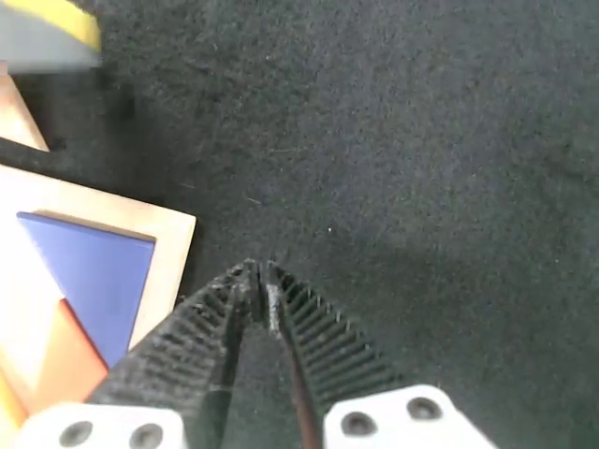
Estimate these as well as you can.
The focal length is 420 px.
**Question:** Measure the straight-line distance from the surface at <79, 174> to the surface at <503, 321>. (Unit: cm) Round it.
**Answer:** 17 cm

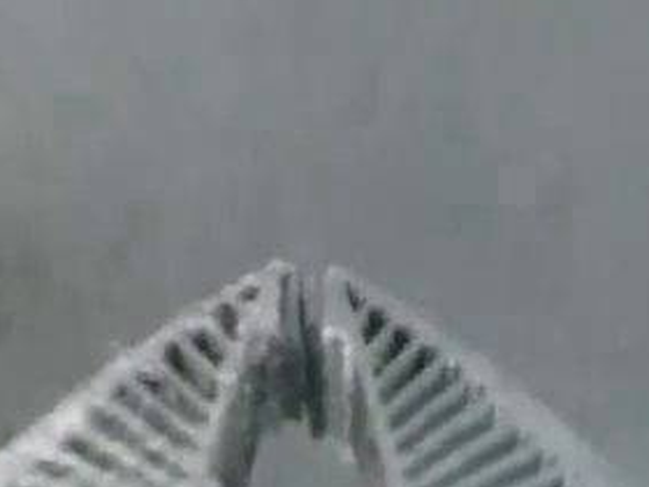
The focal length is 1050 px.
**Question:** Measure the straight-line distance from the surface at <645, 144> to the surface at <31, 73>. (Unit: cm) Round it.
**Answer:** 19 cm

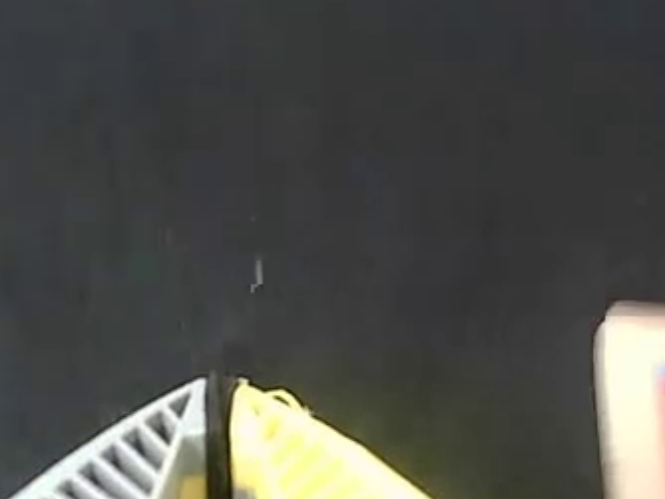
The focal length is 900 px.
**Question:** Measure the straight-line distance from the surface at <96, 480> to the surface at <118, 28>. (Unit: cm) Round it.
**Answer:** 16 cm

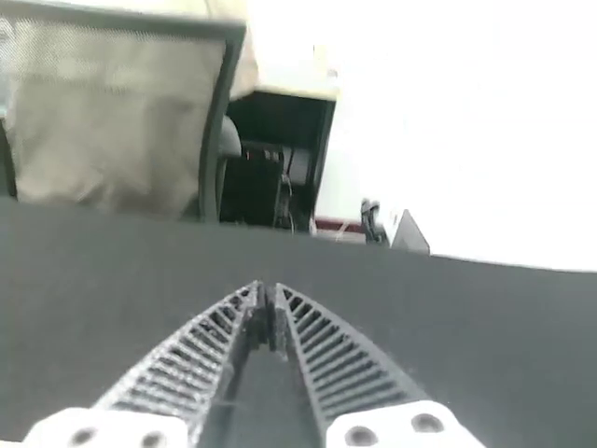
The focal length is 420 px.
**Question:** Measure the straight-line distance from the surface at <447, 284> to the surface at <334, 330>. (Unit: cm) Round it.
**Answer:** 40 cm

